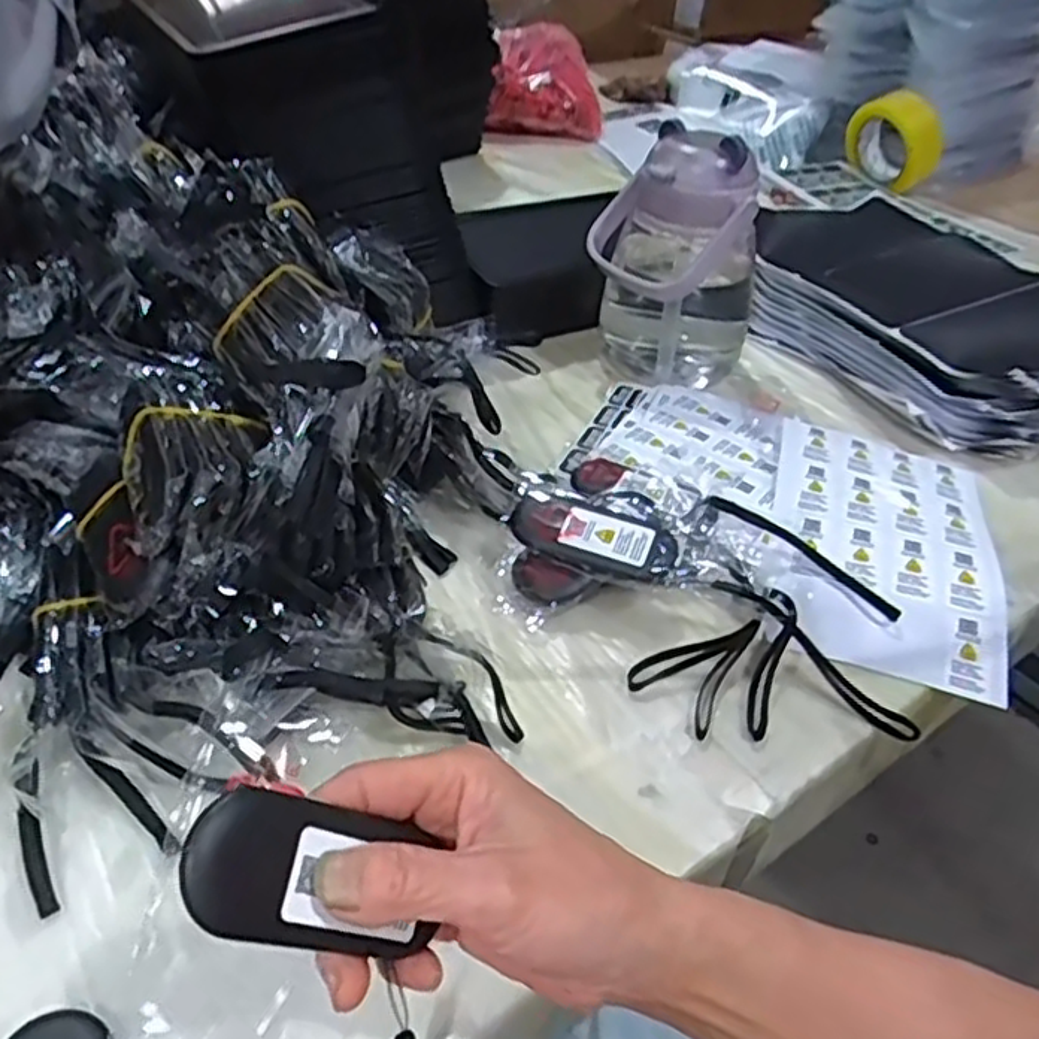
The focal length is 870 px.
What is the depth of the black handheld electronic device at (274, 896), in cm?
25.8
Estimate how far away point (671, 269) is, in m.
0.629
